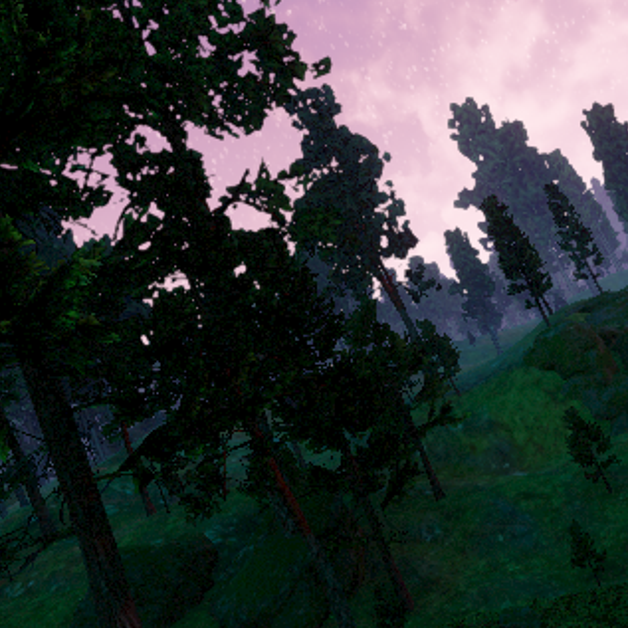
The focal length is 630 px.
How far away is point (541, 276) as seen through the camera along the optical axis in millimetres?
65100

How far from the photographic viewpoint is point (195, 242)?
1434 inches

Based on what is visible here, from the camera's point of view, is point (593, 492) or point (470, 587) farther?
point (593, 492)

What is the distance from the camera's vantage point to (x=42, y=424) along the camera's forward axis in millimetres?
32879

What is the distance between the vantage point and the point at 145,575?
44327mm

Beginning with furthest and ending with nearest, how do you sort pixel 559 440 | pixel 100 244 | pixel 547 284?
pixel 547 284, pixel 559 440, pixel 100 244

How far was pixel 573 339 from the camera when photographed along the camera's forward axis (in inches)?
2213

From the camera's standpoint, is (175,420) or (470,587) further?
(470,587)

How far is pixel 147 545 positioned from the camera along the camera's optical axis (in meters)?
46.8

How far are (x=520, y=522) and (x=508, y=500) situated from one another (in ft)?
11.3

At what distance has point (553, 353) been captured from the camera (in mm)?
57374

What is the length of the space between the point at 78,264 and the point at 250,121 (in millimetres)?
30496

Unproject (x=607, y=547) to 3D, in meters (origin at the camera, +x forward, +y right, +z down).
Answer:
(37.75, 18.19, 14.43)

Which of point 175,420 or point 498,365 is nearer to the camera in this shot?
point 175,420

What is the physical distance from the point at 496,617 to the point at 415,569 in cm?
780

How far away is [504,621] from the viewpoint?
1266 inches

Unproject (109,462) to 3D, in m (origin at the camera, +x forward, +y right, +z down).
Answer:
(86.26, -23.78, 17.73)

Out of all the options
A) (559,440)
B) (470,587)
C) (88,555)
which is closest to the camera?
(88,555)

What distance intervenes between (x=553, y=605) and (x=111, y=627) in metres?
21.3

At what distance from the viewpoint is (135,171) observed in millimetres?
37210

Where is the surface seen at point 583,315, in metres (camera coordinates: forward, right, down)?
(67.87, 30.70, 0.30)

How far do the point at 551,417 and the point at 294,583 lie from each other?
1077 inches

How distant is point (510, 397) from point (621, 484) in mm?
17230
